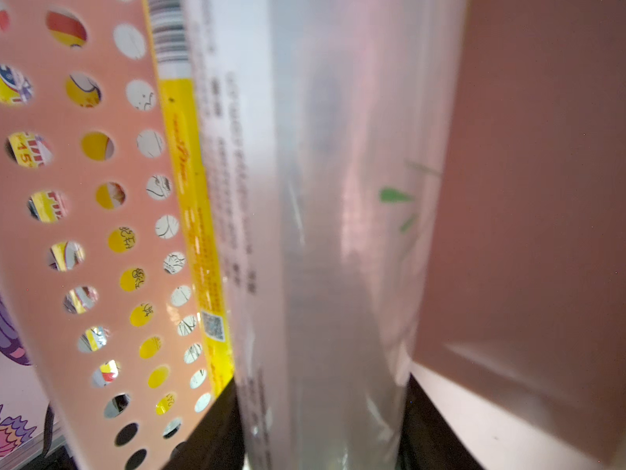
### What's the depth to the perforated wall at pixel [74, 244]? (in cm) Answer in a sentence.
Relative to the camera, the perforated wall at pixel [74, 244] sits at a depth of 8 cm.

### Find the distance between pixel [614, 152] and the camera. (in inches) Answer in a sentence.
From the viewpoint of this photo, pixel [614, 152] is 2 in away.

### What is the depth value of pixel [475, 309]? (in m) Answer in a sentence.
Relative to the camera, pixel [475, 309] sits at a depth of 0.08 m.

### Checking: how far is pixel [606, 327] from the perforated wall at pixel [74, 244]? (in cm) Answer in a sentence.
Measured point to point, pixel [606, 327] and the perforated wall at pixel [74, 244] are 15 cm apart.

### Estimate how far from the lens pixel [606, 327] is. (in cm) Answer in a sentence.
In this image, the depth of pixel [606, 327] is roughly 7 cm.

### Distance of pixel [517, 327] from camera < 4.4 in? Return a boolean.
true

